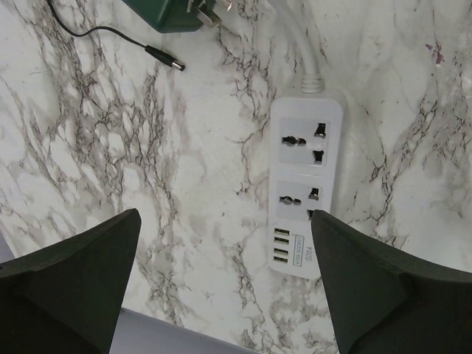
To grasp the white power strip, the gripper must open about 49 mm.
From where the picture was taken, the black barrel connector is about 241 mm away.
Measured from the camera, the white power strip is 217 mm away.
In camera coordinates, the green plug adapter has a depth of 177 mm.
